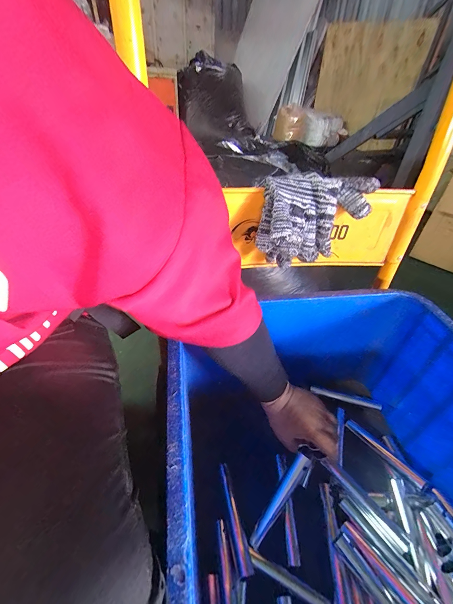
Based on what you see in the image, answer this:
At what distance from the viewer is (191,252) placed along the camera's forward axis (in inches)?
7.46

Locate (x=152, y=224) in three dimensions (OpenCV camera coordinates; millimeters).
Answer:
(-41, -42, 152)

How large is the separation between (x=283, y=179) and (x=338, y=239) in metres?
0.155

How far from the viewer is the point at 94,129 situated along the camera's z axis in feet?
0.403

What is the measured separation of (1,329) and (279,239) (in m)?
0.301

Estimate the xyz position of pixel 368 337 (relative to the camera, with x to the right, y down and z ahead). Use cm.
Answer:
(27.1, 6.8, 53.0)

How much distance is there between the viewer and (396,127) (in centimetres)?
202.8

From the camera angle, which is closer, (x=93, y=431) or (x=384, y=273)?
(x=93, y=431)

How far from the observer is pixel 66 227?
13.8cm

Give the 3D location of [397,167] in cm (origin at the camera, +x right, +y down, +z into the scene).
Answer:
(140.9, -110.9, 228.6)

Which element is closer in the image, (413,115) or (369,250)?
(369,250)

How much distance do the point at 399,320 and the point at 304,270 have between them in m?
0.399

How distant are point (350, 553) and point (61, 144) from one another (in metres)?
0.519

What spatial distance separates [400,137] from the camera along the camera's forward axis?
2020 millimetres

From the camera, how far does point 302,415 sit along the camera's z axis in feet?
1.360

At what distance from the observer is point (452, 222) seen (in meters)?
1.194

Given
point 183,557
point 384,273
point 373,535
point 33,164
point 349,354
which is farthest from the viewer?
point 349,354

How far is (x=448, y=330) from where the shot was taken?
0.407 m

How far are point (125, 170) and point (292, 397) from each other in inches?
15.58

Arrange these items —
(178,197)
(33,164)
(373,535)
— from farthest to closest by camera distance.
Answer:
1. (373,535)
2. (178,197)
3. (33,164)

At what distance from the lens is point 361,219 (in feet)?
1.367

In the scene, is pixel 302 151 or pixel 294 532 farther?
pixel 302 151

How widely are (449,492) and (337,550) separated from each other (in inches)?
7.93
